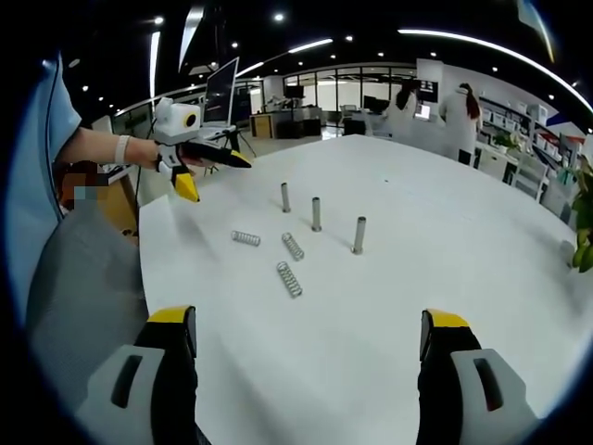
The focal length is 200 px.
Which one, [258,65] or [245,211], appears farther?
[258,65]

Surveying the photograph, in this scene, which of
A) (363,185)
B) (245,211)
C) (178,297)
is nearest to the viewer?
(178,297)

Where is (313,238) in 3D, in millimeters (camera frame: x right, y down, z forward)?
(14, 19, 311)

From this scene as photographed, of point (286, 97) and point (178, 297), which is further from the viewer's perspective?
point (286, 97)

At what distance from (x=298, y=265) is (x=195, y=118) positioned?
0.290 metres

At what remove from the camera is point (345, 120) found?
4.276 m

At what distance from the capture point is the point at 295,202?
0.411 metres

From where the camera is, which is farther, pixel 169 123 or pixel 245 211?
pixel 245 211

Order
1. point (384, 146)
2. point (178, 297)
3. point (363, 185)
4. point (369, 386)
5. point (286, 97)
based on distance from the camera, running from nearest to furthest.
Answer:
point (369, 386)
point (178, 297)
point (363, 185)
point (384, 146)
point (286, 97)

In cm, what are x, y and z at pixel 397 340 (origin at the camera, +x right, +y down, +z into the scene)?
(9.9, 12.0, 16.5)

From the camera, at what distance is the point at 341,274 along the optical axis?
248mm

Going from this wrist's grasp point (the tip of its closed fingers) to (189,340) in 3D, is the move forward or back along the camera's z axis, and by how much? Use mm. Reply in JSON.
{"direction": "back", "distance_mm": 53}

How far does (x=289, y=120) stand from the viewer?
445.0 centimetres

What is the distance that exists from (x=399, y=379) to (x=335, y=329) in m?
0.090

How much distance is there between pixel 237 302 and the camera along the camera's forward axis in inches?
8.57

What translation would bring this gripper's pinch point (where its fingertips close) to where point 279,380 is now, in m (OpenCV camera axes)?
(-0.028, 0.082, 0.016)

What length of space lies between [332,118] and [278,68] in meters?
2.469

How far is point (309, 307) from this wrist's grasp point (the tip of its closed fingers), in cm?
9.1

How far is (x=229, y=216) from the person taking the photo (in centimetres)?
38.0

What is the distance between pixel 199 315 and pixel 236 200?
0.290 m

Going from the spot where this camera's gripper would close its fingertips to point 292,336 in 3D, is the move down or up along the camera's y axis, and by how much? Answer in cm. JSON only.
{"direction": "down", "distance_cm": 5.3}

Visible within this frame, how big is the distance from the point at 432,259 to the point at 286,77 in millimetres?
6834

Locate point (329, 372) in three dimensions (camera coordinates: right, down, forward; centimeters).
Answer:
(2.3, 13.7, 14.7)

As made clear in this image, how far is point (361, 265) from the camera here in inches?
10.18

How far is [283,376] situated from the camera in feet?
0.477

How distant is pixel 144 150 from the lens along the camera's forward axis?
23.3 cm

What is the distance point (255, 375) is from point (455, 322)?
0.174 m
